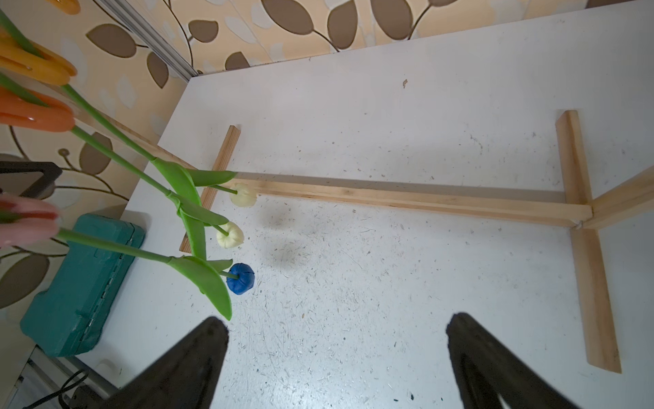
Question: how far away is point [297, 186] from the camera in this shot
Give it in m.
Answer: 0.374

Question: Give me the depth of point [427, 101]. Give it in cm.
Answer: 39.6

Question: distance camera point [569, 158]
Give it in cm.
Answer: 28.5

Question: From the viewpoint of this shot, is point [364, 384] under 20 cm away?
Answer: no

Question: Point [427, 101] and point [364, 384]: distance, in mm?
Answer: 409

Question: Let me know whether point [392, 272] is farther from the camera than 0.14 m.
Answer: yes

